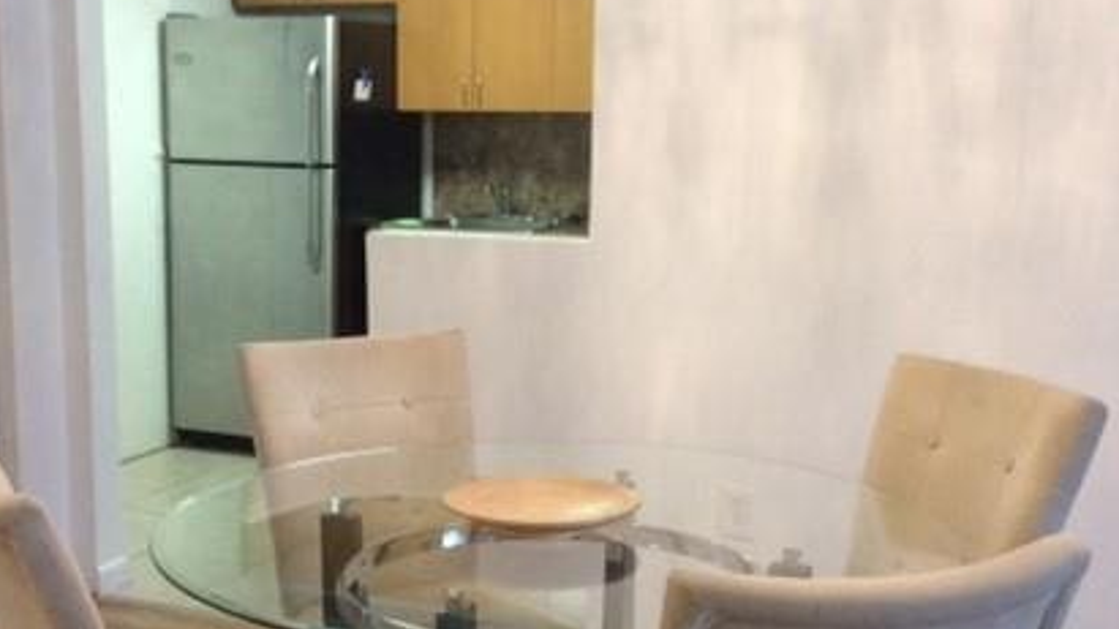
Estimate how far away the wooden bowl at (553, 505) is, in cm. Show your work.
Opposite edges: (444, 504), (639, 504)
Actual span ~ 31.7 cm
Apparent span = 639 - 444 = 195 px
Focal length ~ 1450 px
Distance from the camera = focal length * actual span / apparent span = 1450 * 31.7 / 195 = 235.7 cm
